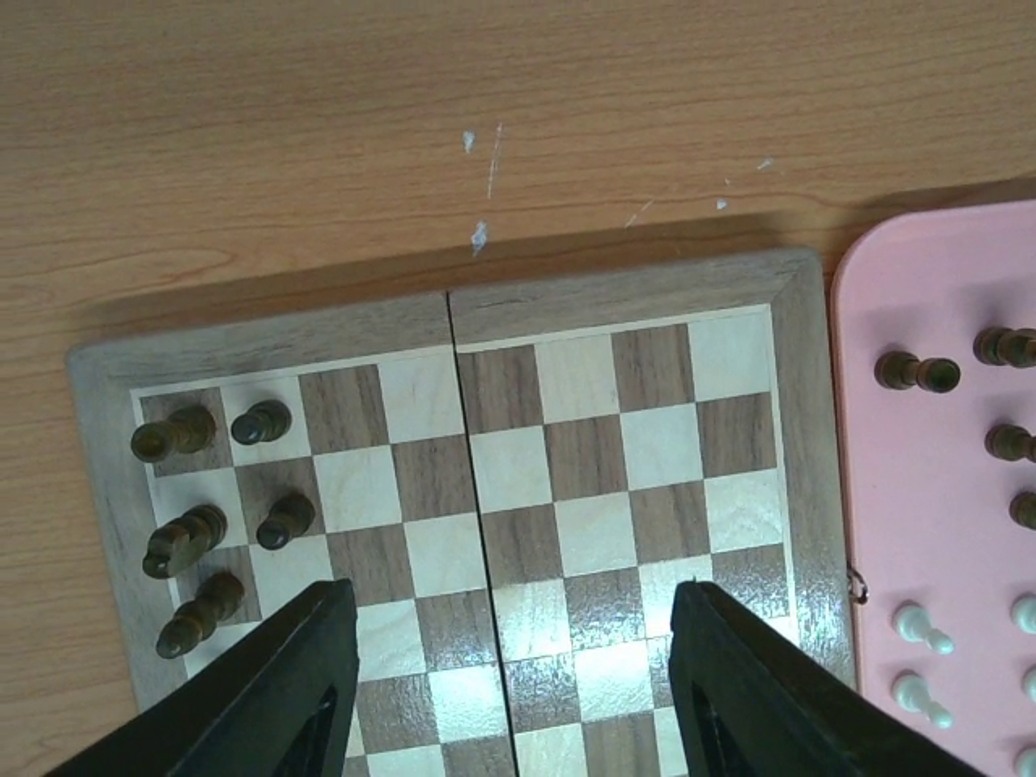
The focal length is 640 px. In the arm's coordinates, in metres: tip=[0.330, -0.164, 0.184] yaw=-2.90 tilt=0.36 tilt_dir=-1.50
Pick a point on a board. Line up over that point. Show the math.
Board: at (523, 457)
Going straight down, the gripper lands at: (492, 452)
Error right in the picture ≈ 0.012 m
Error up in the picture ≈ -0.003 m
Picture right, in the arm's axes = (cos(yaw), sin(yaw)) = (cos(-2.90), sin(-2.90)) = (-0.971, -0.239)
Picture up, in the arm's axes = (-sin(yaw), cos(yaw)) = (0.239, -0.971)
Move = error right · picture right + error up · picture up = 0.012 · (-0.971, -0.239) + (-0.003) · (0.239, -0.971) = (-0.012, 0.000) m
Target = tip + move = (0.330, -0.164) + (-0.012, 0.000) = (0.318, -0.164) m
Length of the move = √((-0.012)² + 0.000²) = 0.012 m
Lined up already (within 0.02 m)? 0.012 < 0.02, so yes
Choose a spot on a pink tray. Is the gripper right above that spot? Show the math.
Pink tray: at (933, 279)
Going straight down, the gripper lands at: (492, 452)
Error right in the picture ≈ 0.187 m
Error up in the picture ≈ 0.067 m
Picture right, in the arm's axes = (cos(yaw), sin(yaw)) = (cos(-2.90), sin(-2.90)) = (-0.971, -0.239)
Picture up, in the arm's axes = (-sin(yaw), cos(yaw)) = (0.239, -0.971)
Move = error right · picture right + error up · picture up = 0.187 · (-0.971, -0.239) + 0.067 · (0.239, -0.971) = (-0.166, -0.110) m
Target = tip + move = (0.330, -0.164) + (-0.166, -0.110) = (0.164, -0.274) m
Length of the move = √((-0.166)² + (-0.110)²) = 0.199 m
Lined up (within 0.02 m)? 0.199 ≥ 0.02, so no
